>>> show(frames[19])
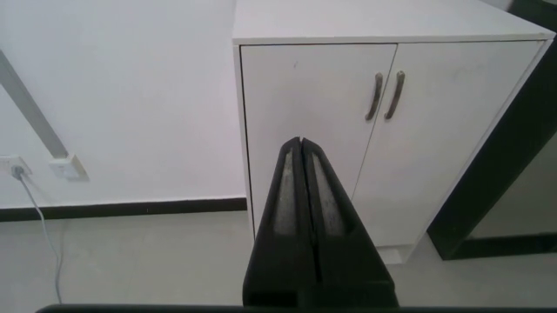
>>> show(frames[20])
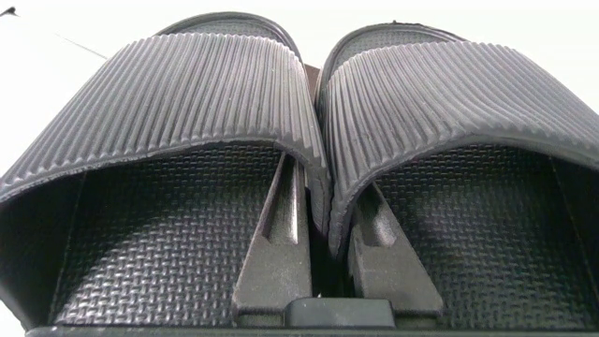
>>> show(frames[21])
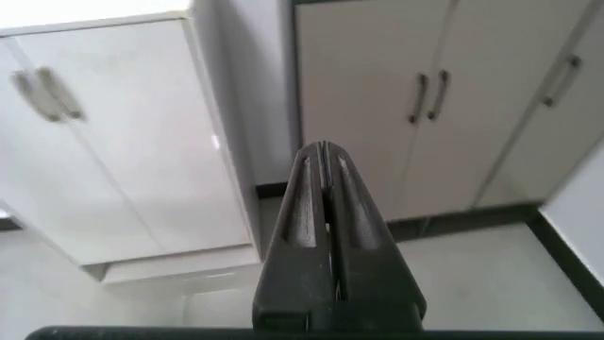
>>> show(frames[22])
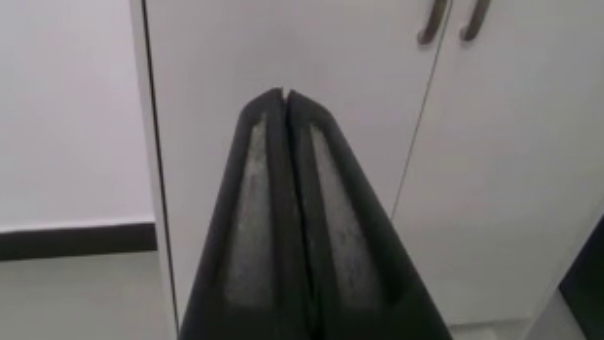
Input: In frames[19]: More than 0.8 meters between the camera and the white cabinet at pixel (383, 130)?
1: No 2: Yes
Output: 1: No
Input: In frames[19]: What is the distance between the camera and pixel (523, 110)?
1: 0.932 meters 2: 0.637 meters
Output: 2: 0.637 meters
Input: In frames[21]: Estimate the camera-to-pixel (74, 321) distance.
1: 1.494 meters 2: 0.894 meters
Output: 2: 0.894 meters
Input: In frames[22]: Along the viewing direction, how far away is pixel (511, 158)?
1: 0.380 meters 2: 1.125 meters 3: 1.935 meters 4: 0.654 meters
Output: 4: 0.654 meters
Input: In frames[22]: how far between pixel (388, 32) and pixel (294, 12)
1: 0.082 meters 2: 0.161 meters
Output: 1: 0.082 meters
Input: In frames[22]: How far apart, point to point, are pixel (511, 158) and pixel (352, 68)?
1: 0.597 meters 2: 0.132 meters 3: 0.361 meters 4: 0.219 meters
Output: 4: 0.219 meters
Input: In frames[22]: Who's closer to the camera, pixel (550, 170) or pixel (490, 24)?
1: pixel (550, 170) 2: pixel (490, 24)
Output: 2: pixel (490, 24)
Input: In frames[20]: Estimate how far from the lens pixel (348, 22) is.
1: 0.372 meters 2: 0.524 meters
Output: 1: 0.372 meters
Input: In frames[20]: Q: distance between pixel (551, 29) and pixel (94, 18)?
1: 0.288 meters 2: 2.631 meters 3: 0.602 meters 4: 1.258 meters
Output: 3: 0.602 meters
